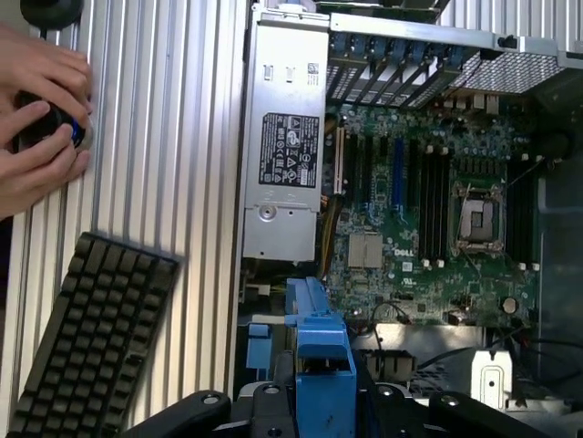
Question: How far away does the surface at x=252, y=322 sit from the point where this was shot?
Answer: 320 millimeters.

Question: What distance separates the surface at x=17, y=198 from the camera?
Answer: 420 millimeters.

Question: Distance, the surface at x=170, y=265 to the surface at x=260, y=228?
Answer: 183 millimeters.

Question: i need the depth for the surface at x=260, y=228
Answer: 313 millimeters.

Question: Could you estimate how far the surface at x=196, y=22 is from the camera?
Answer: 482 millimeters.

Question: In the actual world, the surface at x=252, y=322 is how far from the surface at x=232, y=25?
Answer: 398 millimeters.

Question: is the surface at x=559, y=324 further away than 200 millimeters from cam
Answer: Yes.

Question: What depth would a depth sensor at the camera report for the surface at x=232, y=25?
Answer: 486 millimeters.

